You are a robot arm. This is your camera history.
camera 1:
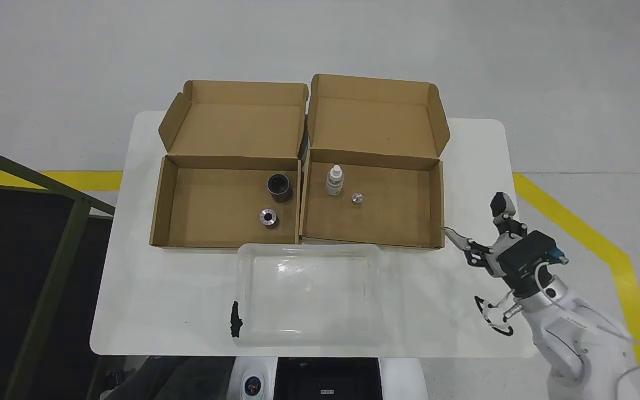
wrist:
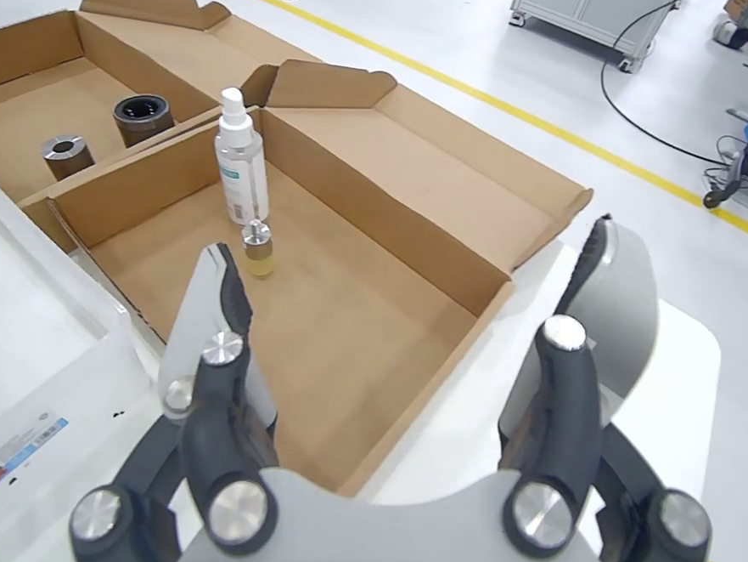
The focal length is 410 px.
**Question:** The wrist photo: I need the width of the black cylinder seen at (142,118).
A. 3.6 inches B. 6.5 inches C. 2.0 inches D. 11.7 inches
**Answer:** C.

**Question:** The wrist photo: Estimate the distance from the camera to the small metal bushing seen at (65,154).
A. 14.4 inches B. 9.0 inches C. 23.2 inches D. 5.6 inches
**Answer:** A.

